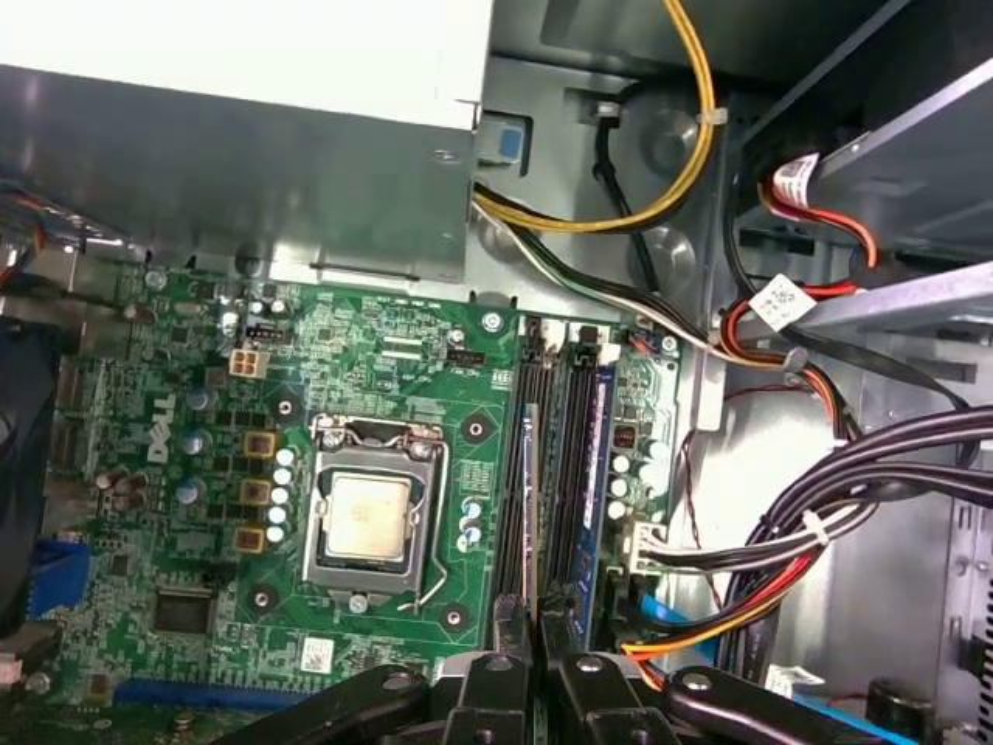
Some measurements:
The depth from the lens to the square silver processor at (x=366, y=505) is 23.7 cm.
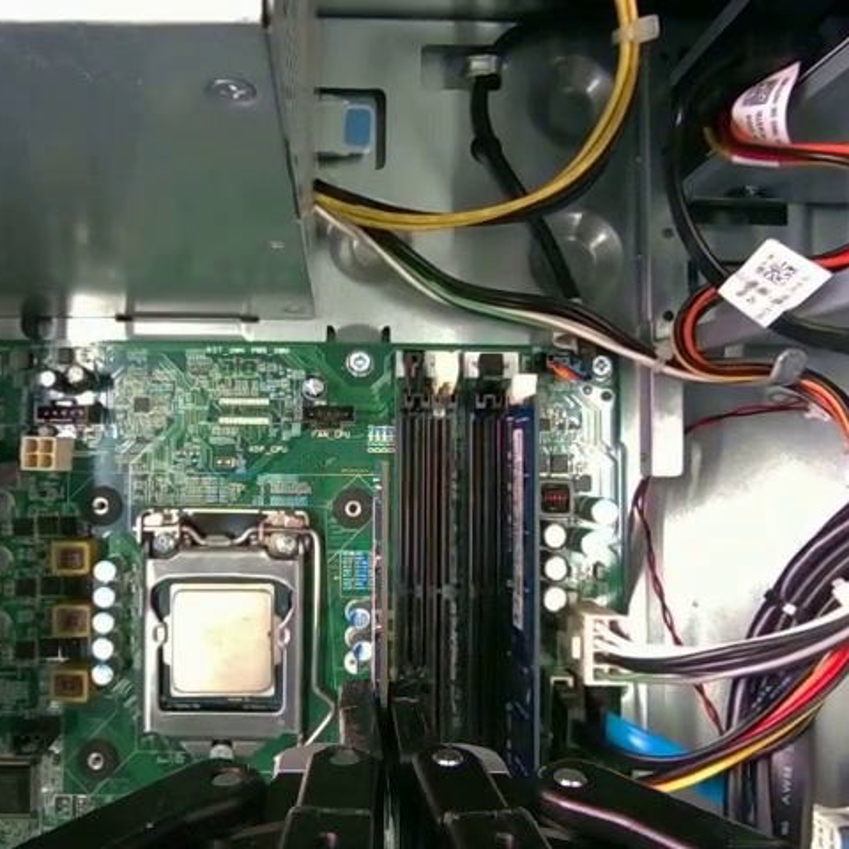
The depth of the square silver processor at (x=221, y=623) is 20.2 cm.
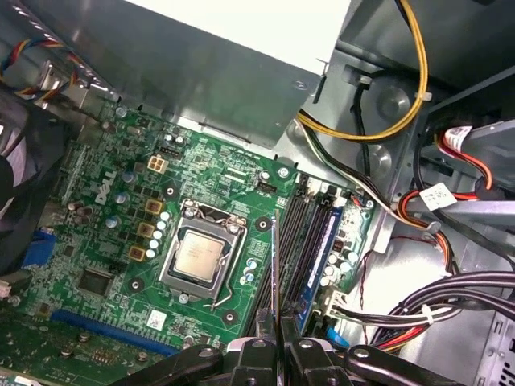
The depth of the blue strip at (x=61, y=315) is 22.6 cm.
